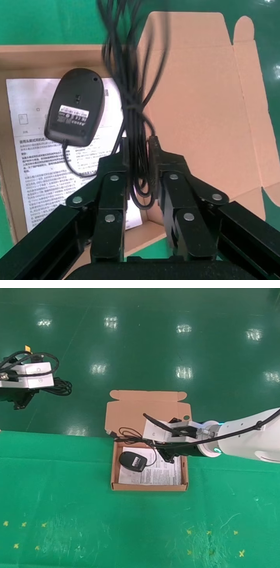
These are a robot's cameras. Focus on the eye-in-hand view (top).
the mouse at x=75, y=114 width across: 2.4in
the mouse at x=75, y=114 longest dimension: 3.7in
